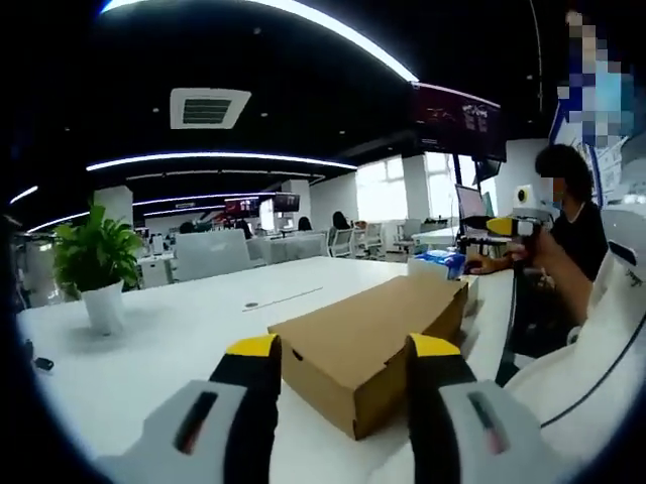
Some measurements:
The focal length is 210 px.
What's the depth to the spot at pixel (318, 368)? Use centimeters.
16.7 centimeters.

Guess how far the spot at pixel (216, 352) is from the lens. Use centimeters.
31.7 centimeters.

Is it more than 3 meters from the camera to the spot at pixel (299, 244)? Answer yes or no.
No.

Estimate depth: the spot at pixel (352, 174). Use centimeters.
574.0 centimeters.

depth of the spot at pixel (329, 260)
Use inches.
48.3 inches.

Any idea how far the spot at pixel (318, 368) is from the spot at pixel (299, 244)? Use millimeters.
1304 millimeters.

